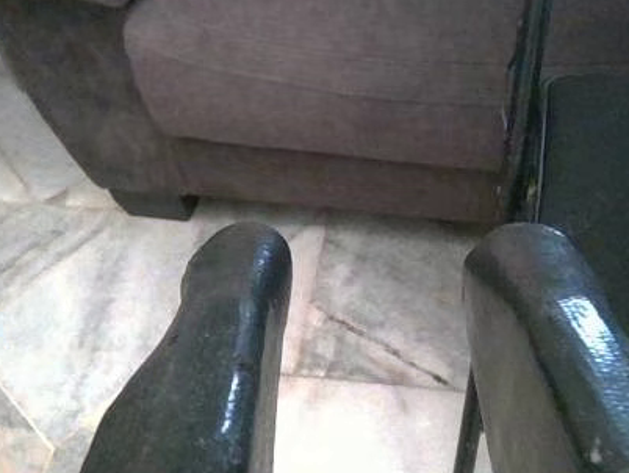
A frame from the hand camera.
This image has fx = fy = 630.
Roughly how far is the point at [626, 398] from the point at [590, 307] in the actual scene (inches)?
0.6in
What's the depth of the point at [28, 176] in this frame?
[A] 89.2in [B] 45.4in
B
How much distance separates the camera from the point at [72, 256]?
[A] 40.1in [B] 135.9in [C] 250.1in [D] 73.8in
A
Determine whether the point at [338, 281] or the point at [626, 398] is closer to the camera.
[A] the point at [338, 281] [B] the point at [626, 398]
B
